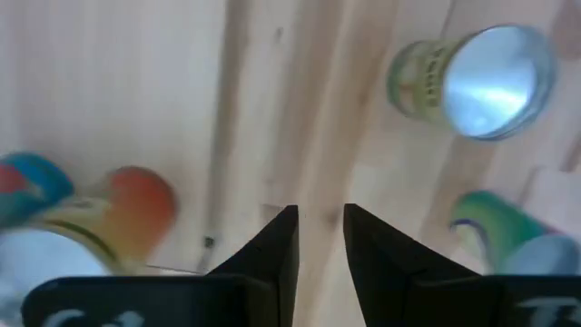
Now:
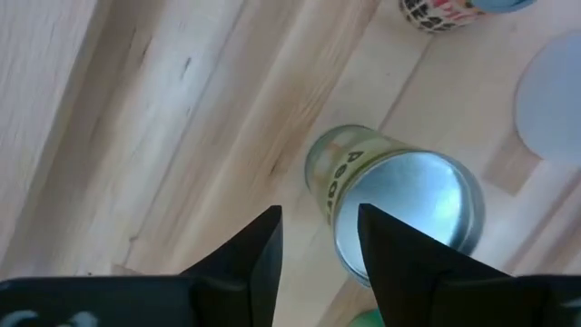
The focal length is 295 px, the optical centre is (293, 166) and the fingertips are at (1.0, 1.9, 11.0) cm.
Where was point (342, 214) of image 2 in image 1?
[450, 90]
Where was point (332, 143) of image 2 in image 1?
[411, 56]
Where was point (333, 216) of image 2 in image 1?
[439, 97]
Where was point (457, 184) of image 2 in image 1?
[529, 46]
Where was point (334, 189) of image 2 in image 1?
[432, 79]
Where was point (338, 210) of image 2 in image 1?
[443, 90]
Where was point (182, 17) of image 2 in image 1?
out of view
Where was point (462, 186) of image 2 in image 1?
[534, 47]
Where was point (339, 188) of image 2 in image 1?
[437, 76]
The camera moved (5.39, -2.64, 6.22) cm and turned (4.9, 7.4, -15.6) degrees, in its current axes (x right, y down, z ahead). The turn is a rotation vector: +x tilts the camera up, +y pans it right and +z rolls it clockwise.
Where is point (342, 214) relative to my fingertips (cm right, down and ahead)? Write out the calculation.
Same point in image 1: (450, 90)
Lens distortion: small
Without the rotation = (450, 90) rotated by (-4.9, -7.4, 15.6) degrees = (413, 156)
Disparity in x = 413 - 342 = 71 px
Pixels from centre = 413 - 293 = 120 px
Depth = (focal length × move right - pixels from centre × move ahead) / disparity = (295 × 5.39 - 120 × 6.22) / 71 = (1590.05 - 746.4) / 71 = 843.65 / 71 = 11.9 cm
Right of the camera = (x - centre x) × depth / focal length = (342 - 293) × 11.9 / 295 = 2.0 cm
Down from the camera = (y - centre y) × depth / focal length = (214 - 166) × 11.9 / 295 = 1.9 cm
From the fingertips = (right, down, depth) - fingertips = (2.0, 1.9, 11.9) - (1.0, 1.9, 11.0) = (1.0, 0.0, 0.9) cm
Between the fingers? maybe
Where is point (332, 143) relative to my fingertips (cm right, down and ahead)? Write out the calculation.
Same point in image 1: (411, 56)
Lens distortion: small
Without the rotation = (411, 56) rotated by (-4.9, -7.4, 15.6) degrees = (387, 116)
Disparity in x = 387 - 332 = 55 px
Pixels from centre = 387 - 293 = 94 px
Depth = (focal length × move right - pixels from centre × move ahead) / disparity = (295 × 5.39 - 94 × 6.22) / 55 = (1590.05 - 584.68) / 55 = 1005.37 / 55 = 18.3 cm
Right of the camera = (x - centre x) × depth / focal length = (332 - 293) × 18.3 / 295 = 2.4 cm
Down from the camera = (y - centre y) × depth / focal length = (143 - 166) × 18.3 / 295 = -1.4 cm
From the fingertips = (right, down, depth) - fingertips = (2.4, -1.4, 18.3) - (1.0, 1.9, 11.0) = (1.4, -3.3, 7.3) cm
Between the fingers? no
